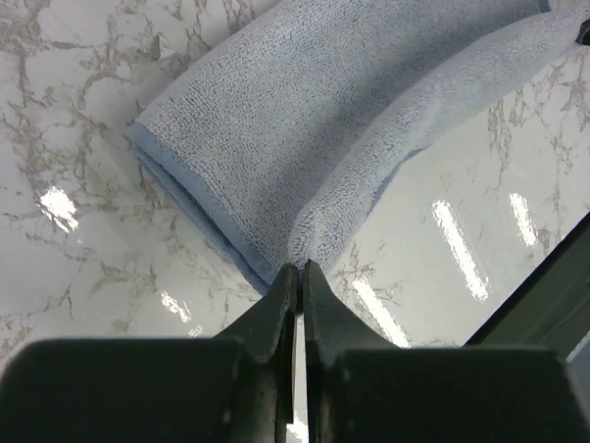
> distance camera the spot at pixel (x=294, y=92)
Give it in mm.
About 194 mm.
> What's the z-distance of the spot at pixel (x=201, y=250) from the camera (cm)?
Estimated at 20 cm.
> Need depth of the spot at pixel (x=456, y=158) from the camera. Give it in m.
Close to 0.26 m.
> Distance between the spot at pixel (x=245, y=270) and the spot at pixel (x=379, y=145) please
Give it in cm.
Close to 9 cm.
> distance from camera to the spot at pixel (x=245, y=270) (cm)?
It's roughly 19 cm from the lens.
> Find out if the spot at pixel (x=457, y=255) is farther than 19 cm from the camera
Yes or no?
yes
